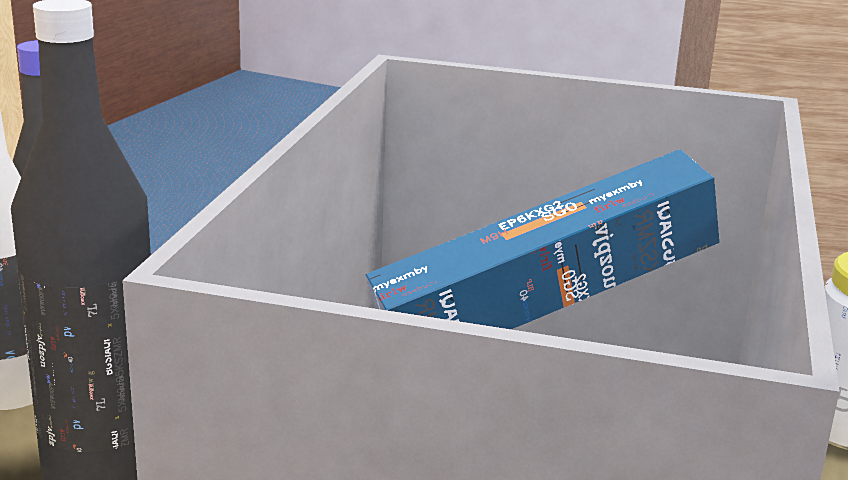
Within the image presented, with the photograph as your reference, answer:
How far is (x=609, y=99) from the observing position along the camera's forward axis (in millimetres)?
824

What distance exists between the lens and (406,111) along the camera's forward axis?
865 millimetres

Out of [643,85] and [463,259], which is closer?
[463,259]

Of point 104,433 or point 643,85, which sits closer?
point 104,433

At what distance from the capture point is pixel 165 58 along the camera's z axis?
4.267m

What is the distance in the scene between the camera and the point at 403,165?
0.883 meters

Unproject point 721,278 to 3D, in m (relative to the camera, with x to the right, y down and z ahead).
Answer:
(0.219, 0.028, 0.855)

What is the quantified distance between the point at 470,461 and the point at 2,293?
0.410 m

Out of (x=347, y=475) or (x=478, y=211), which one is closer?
(x=347, y=475)

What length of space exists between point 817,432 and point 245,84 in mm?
4242

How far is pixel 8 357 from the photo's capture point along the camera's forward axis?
0.792 m

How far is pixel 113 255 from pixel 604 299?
0.390 metres

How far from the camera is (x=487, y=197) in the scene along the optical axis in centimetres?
87.6

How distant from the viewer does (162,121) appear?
410.8 cm

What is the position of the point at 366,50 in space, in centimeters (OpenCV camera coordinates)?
(-22.1, -72.7, 446.1)

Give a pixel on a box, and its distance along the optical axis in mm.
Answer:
(559, 248), 646 mm

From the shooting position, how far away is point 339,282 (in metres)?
0.809

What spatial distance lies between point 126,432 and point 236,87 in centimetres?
391.4
